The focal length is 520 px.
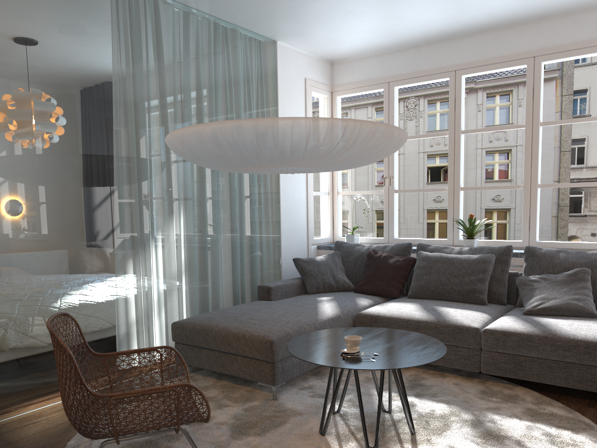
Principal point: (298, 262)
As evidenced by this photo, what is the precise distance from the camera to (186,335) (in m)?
3.66

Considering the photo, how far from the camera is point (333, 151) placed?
8.85ft

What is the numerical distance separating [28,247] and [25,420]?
3.34 feet

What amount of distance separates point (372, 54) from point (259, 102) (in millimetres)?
1447

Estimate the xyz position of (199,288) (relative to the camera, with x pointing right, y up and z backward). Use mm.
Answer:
(-815, -210, -4229)

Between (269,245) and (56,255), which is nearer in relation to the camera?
(56,255)

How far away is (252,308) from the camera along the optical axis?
4034 mm

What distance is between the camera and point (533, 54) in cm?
443

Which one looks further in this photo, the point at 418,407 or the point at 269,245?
the point at 269,245

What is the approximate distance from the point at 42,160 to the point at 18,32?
734mm

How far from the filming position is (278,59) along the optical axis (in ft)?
16.1

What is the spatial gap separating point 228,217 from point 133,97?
126 centimetres

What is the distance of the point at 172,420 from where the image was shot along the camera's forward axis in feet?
7.64

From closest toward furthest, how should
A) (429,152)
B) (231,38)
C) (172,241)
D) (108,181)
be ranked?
(108,181)
(172,241)
(231,38)
(429,152)

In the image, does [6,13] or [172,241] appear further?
[172,241]

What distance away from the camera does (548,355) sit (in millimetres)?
3171

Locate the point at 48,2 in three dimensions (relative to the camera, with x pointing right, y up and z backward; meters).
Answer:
(-1.52, 1.58, -3.13)

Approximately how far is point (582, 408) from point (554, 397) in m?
0.20

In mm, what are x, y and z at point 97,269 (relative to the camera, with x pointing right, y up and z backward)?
(-1358, -47, -3476)

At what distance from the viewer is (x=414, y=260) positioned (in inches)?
178

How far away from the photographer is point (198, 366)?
3.65 metres

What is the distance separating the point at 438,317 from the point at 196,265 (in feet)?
6.34

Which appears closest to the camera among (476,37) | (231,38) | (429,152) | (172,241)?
(172,241)
